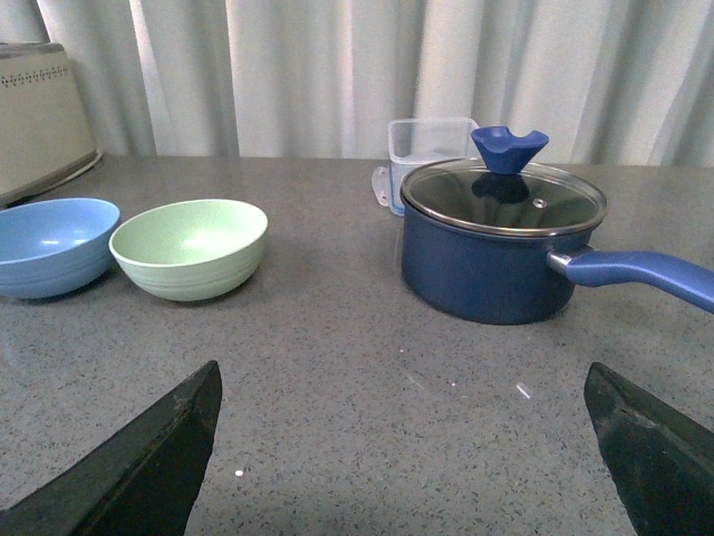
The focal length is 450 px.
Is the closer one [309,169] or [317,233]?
[317,233]

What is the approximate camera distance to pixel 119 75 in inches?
29.21

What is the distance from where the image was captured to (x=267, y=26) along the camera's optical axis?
2.229 ft

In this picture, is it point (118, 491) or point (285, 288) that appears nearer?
point (118, 491)

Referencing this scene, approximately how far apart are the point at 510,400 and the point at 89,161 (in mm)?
758

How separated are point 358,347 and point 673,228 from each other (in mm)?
449

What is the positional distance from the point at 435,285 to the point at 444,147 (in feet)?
1.445

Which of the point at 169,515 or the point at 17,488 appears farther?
the point at 17,488

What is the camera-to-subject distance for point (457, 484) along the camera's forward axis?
24.7 centimetres

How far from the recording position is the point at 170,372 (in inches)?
12.69

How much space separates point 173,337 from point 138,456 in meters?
0.309

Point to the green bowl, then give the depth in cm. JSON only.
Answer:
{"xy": [191, 247], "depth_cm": 45.6}

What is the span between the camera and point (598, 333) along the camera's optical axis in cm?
36.2

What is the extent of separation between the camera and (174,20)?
0.672 metres

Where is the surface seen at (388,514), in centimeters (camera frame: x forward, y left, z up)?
(23.3, -1.6, -12.7)

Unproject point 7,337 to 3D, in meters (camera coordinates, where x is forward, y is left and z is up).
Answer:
(0.356, 0.284, -0.052)

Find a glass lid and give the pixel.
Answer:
(500, 204)

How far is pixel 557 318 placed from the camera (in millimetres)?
379

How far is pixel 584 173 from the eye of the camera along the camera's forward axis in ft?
2.336
